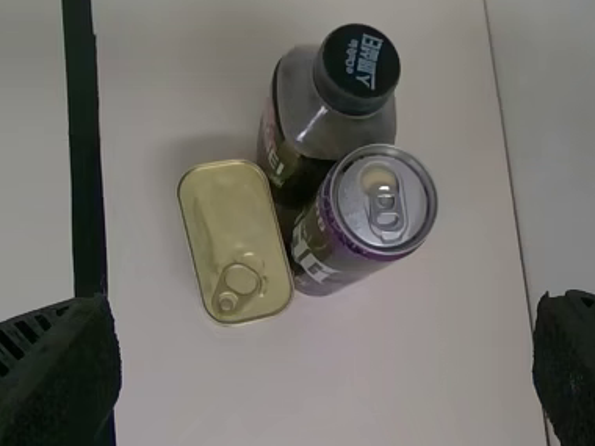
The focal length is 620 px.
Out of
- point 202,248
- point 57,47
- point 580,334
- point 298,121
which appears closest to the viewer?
point 580,334

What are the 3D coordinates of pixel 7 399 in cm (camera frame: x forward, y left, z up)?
(8.5, 3.9, -2.4)

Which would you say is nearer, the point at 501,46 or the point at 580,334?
the point at 580,334

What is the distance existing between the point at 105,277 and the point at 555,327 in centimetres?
35.2

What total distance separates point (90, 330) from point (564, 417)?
0.08 m

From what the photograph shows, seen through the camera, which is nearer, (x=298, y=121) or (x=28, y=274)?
(x=298, y=121)

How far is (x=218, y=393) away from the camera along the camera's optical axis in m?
0.40

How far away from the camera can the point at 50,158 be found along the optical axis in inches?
16.58

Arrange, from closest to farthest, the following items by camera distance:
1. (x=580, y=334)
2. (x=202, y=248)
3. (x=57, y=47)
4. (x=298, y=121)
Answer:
(x=580, y=334) < (x=298, y=121) < (x=202, y=248) < (x=57, y=47)

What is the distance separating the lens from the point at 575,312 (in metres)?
0.10

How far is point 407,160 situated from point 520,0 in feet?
0.80

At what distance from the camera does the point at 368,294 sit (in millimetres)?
438

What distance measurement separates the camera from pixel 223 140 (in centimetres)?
44.5

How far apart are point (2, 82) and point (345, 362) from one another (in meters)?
0.29

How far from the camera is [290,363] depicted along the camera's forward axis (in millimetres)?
416

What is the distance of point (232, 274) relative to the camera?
377 millimetres

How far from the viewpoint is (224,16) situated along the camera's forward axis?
46.8 centimetres

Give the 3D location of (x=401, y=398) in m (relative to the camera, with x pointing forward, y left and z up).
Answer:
(0.425, -0.074, -0.125)

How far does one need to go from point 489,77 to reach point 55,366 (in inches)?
18.62

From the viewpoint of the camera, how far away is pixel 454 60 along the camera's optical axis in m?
0.50

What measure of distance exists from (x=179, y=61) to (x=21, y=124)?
0.365 ft

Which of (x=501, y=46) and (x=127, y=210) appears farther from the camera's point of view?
(x=501, y=46)

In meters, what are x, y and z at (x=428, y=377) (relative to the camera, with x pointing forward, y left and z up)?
(0.432, -0.094, -0.112)
